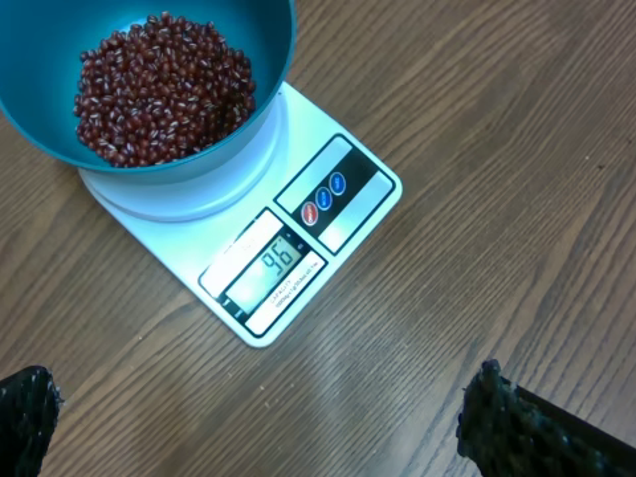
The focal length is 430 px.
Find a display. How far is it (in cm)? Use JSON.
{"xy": [269, 266], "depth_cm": 27.9}
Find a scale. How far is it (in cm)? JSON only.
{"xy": [255, 229], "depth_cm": 28.2}
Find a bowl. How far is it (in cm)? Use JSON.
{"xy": [43, 31], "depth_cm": 26.1}
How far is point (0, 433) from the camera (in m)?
0.076
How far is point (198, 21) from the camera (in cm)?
29.6
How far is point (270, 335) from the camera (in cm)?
27.2
